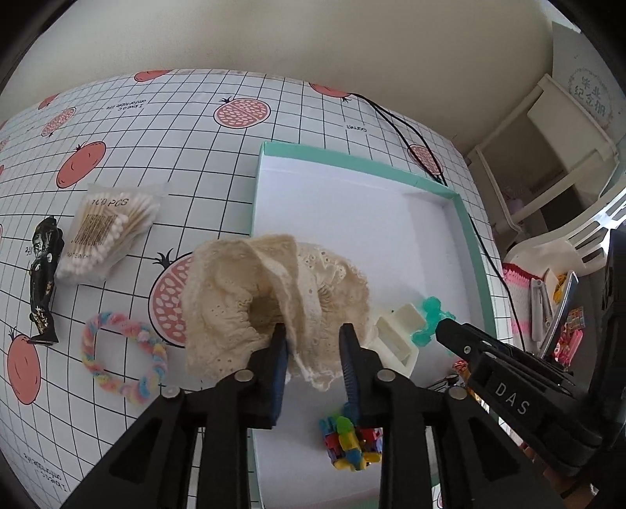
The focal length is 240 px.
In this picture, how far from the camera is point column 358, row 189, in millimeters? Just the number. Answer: 226
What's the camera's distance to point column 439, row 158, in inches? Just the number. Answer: 12.5
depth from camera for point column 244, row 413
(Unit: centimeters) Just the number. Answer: 6.4
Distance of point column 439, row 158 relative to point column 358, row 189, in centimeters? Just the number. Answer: 20.6
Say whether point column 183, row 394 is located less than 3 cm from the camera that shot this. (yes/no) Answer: No
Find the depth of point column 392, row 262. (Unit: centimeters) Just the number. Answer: 20.8
